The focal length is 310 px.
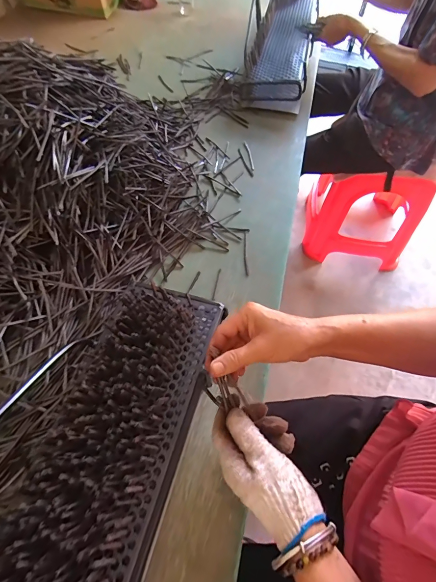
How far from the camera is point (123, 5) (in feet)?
3.534

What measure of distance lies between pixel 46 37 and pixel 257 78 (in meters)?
0.772

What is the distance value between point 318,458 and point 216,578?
0.178 meters

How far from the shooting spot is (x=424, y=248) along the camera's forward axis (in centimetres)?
131.4

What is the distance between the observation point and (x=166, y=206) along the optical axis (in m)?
0.585

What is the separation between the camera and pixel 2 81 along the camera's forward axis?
49.8 cm

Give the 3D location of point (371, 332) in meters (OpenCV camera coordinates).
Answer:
(0.172, 0.045, 0.343)

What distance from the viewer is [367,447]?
0.412m

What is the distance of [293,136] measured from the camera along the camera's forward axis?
0.747m

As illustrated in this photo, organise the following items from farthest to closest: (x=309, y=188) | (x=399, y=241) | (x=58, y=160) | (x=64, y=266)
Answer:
1. (x=309, y=188)
2. (x=399, y=241)
3. (x=64, y=266)
4. (x=58, y=160)

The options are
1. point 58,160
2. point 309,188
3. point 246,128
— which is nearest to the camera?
point 58,160

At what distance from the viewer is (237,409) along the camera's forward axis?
0.357m

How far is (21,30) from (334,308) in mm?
1465

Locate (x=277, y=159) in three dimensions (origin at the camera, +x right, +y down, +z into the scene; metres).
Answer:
(0.140, -0.306, 0.696)

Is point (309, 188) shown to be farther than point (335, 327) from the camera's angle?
Yes

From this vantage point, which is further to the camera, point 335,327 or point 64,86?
point 64,86

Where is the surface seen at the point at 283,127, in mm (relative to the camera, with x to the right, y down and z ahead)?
(170, -420, 759)

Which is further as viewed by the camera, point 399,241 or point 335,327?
point 399,241

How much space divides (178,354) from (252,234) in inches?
11.39

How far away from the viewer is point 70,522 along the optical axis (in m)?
0.318

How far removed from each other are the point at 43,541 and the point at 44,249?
1.330ft

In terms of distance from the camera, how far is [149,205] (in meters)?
0.571

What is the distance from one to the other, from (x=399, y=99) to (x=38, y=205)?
0.839 metres
